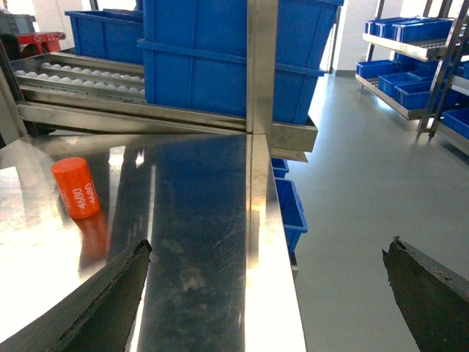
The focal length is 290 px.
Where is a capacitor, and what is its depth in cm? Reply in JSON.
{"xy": [75, 188], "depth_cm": 42.1}
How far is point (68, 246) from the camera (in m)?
0.39
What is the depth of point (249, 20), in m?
0.62
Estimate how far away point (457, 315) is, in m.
0.07
